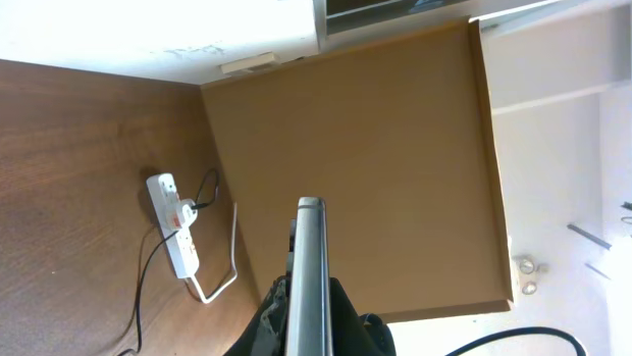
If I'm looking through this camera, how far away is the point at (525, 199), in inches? 98.9 inches.
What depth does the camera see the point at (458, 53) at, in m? 0.888 metres.
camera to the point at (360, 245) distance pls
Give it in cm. 101.4 centimetres.
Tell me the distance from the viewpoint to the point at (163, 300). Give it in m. 0.582 metres.
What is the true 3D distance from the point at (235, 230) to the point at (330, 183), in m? 0.323 metres.
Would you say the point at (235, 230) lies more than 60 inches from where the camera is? No.
